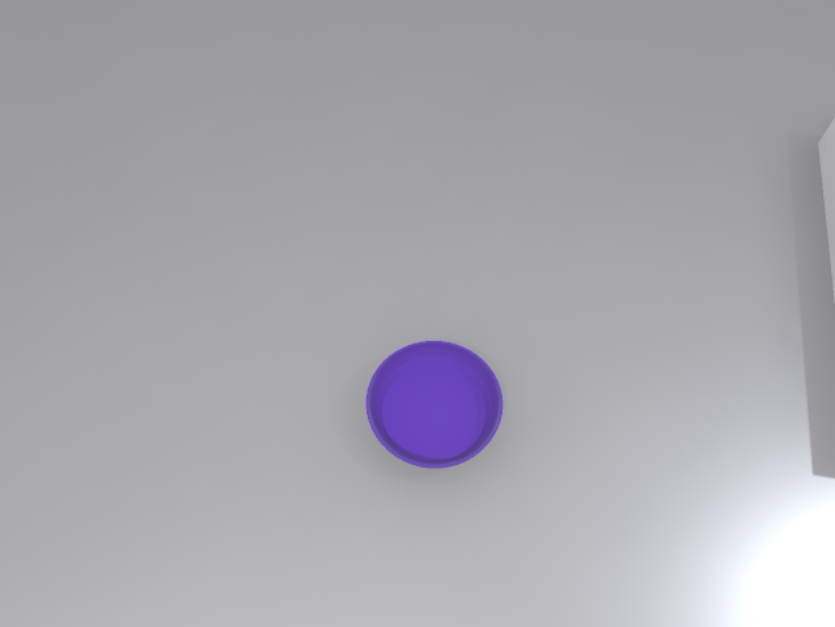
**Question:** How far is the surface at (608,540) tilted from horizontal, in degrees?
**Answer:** 0

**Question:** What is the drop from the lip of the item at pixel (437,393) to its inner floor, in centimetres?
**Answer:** 1

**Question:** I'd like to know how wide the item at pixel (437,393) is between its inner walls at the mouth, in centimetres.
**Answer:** 6

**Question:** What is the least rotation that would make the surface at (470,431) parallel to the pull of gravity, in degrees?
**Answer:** 90

